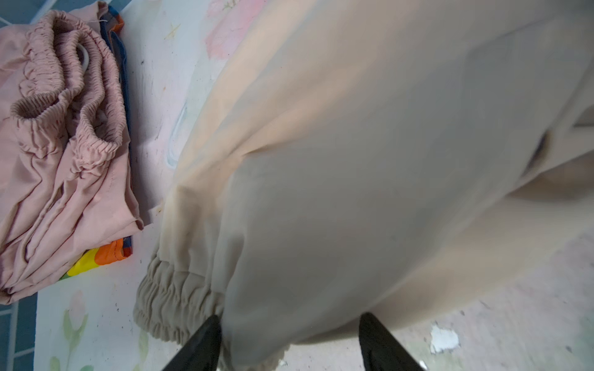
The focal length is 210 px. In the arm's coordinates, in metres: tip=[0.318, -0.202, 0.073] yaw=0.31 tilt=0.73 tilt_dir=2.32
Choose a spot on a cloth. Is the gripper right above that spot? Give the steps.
Cloth: at (65, 138)
Spot straight below the gripper: (319, 290)
Offset right in the picture ≈ -0.245 m
Offset up in the picture ≈ 0.132 m
Picture right, in the arm's axes = (cos(yaw), sin(yaw)) = (cos(0.31), sin(0.31)) = (0.952, 0.305)
Picture up, in the arm's axes = (-sin(yaw), cos(yaw)) = (-0.305, 0.952)
Move = offset right × picture right + offset up × picture up = -0.245 × (0.952, 0.305) + 0.132 × (-0.305, 0.952) = (-0.273, 0.051) m
New position = tip + move = (0.318, -0.202) + (-0.273, 0.051) = (0.045, -0.151) m
Distance to move = √((-0.273)² + 0.051²) = 0.278 m
Lined up (within 0.02 m)? 0.278 ≥ 0.02, so no
